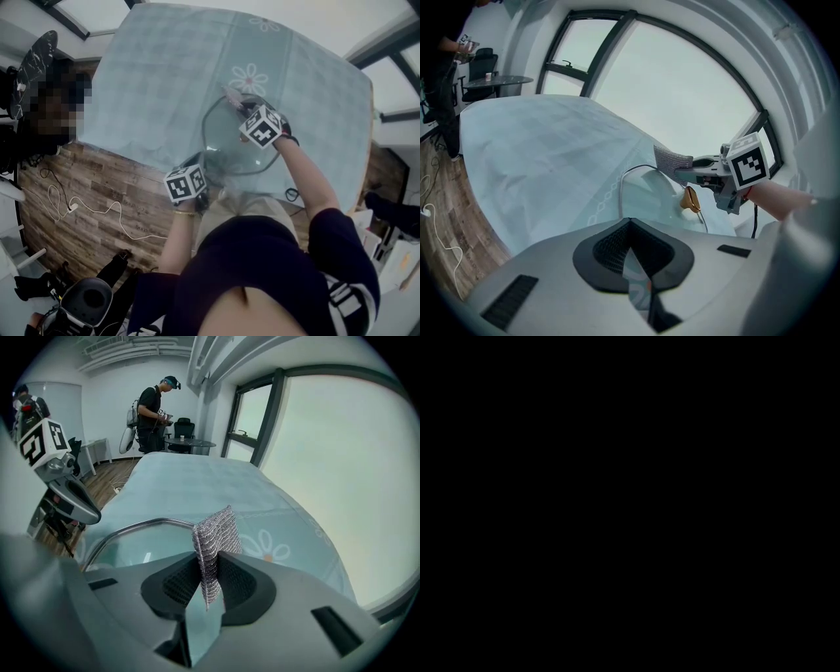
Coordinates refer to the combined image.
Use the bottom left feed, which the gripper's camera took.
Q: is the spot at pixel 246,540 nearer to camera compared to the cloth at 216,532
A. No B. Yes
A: A
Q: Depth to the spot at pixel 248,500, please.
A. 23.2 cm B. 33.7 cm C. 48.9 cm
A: B
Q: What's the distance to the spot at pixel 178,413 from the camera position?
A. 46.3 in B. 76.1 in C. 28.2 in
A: B
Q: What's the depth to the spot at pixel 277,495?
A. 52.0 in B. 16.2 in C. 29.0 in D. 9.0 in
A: B
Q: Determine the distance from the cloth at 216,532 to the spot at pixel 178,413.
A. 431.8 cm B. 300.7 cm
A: B
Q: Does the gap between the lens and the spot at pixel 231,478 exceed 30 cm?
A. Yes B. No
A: A
